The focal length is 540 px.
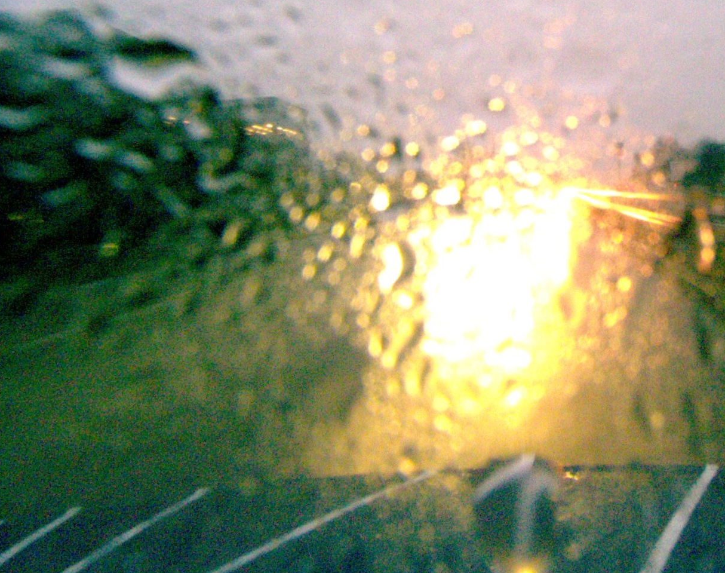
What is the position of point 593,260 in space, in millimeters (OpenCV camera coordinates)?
(5040, -446, 11189)

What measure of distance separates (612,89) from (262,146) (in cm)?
3978

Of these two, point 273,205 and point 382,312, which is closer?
point 382,312

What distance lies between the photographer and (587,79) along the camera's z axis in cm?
2114

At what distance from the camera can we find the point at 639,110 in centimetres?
2059

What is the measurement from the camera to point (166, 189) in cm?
4119

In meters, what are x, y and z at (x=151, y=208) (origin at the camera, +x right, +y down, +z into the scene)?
(-11.93, -5.06, 38.08)

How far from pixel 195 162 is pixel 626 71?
33939 millimetres

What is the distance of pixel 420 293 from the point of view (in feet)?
30.5

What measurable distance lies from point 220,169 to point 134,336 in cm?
4469

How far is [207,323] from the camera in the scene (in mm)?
8453

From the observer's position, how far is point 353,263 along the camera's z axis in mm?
14052

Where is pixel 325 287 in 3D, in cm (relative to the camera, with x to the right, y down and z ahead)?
(-52, -3, 1085)

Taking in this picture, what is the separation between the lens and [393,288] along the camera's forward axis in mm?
10153

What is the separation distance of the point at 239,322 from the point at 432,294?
2.82 metres

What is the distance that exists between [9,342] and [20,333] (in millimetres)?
554

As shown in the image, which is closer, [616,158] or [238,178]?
[616,158]

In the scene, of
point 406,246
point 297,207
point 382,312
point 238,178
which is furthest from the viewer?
point 297,207

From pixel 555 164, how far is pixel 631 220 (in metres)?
4.73

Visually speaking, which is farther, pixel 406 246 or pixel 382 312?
pixel 406 246

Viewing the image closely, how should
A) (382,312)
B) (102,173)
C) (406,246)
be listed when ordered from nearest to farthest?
1. (382,312)
2. (406,246)
3. (102,173)

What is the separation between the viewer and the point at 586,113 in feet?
71.4

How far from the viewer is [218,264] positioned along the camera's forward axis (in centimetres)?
1632
